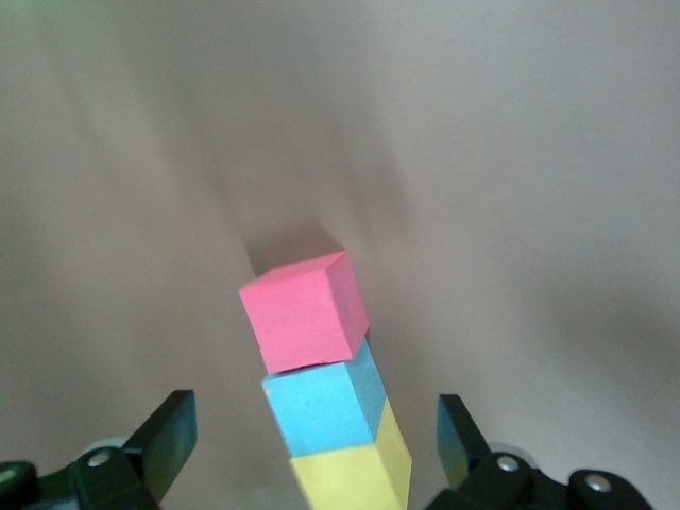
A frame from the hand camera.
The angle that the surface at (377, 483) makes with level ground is 2°.
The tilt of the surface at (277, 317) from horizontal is 0°.
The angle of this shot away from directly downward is 19°.
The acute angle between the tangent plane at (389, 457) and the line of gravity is 0°.
